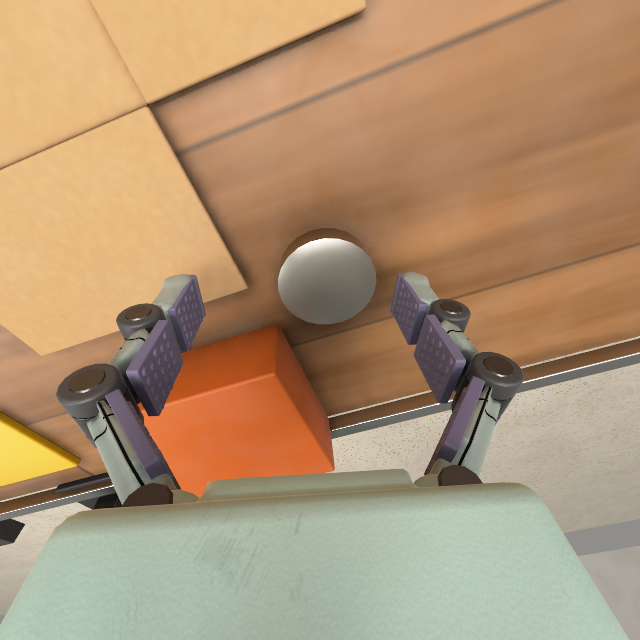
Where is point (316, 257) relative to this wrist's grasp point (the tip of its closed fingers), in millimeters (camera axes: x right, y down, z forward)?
(7, -26, 27)

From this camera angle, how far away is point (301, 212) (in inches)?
6.63

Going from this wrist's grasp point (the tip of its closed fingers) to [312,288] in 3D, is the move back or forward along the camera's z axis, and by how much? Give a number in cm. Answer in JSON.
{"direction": "forward", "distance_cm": 3.9}

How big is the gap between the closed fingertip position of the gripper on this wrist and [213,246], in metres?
0.069

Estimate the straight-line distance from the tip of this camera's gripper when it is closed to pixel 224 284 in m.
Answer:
0.070

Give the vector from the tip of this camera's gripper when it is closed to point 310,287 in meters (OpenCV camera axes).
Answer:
(0.004, -0.010, 0.038)

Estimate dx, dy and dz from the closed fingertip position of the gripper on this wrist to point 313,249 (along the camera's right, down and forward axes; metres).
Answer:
(0.006, -0.030, 0.025)

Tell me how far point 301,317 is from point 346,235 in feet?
0.192

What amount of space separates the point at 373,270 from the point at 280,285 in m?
0.056

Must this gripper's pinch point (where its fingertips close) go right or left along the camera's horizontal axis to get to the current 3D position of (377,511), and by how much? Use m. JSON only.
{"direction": "right", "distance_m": 0.018}

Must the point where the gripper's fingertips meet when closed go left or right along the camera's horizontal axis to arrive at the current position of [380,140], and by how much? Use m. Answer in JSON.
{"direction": "right", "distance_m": 0.040}

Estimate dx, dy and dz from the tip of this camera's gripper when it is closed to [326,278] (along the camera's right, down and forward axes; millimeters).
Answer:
(13, -15, 35)

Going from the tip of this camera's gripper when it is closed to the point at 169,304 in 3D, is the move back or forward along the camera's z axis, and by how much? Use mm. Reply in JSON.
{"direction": "back", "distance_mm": 26}

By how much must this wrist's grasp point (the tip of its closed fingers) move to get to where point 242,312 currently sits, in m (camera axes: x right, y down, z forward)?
(-0.045, 0.004, 0.067)

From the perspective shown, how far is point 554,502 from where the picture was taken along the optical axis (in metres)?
2.787

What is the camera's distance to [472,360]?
94 mm

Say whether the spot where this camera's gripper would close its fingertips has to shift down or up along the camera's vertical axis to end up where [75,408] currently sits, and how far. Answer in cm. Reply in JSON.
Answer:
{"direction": "down", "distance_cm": 3.2}

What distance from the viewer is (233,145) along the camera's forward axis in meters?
0.147

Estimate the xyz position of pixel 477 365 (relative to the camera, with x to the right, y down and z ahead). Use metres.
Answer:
(0.049, 0.014, 0.091)

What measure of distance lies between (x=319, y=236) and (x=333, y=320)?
5.7 cm
